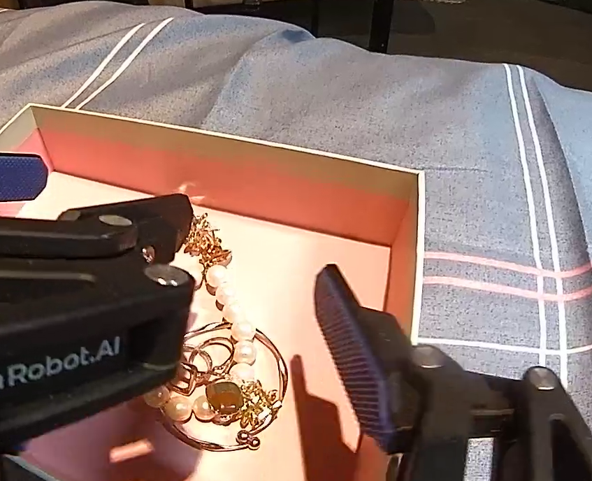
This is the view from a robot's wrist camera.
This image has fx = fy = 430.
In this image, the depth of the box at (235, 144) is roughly 17.7cm.
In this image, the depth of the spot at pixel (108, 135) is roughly 18.8cm.
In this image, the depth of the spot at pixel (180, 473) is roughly 13.7cm.
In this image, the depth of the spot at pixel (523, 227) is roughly 21.6cm.
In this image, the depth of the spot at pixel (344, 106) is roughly 25.9cm.
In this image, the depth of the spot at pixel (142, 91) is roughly 25.9cm.
